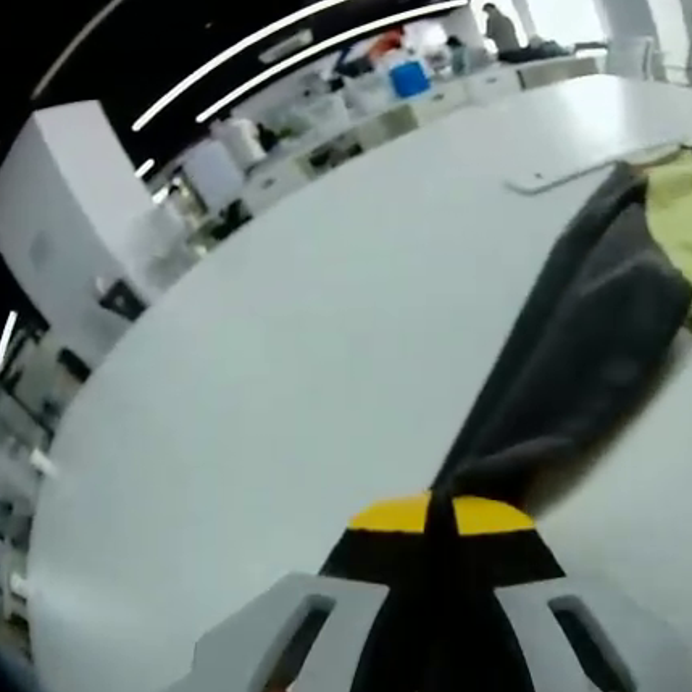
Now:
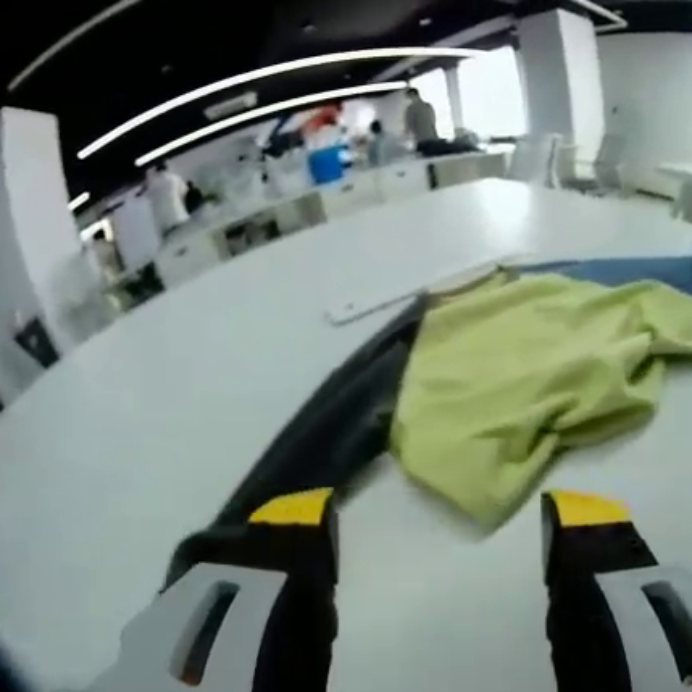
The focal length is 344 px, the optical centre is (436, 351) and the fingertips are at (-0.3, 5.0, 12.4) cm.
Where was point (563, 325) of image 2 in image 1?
out of view
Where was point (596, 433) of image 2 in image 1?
out of view
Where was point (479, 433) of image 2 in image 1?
out of view
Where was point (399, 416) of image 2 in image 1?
[688, 277]
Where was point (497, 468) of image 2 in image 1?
out of view
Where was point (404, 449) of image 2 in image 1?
out of view
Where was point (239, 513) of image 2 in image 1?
[507, 431]
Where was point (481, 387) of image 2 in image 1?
out of view
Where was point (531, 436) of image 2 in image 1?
out of view
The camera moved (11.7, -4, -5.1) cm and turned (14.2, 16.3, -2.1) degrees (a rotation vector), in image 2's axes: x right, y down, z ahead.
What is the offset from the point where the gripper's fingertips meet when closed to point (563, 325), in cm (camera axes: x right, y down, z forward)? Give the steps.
Same point in image 1: out of view, so can't triangulate
Depth ≈ 31.8 cm
Right of the camera ≈ 12.4 cm
Down from the camera ≈ -2.5 cm
From the fingertips = (right, down, depth) - fingertips = (12.4, -2.5, 31.8) - (-0.3, 5.0, 12.4) = (12.7, -7.5, 19.4) cm
If I closed now, would that point be between the fingertips? no
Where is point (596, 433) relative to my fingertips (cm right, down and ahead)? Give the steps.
Same point in image 1: out of view, so can't triangulate
Depth ≈ 20.8 cm
Right of the camera ≈ 10.7 cm
Down from the camera ≈ 5.5 cm
From the fingertips = (right, down, depth) - fingertips = (10.7, 5.5, 20.8) - (-0.3, 5.0, 12.4) = (11.0, 0.5, 8.4) cm
If I closed now, would that point be between the fingertips? no
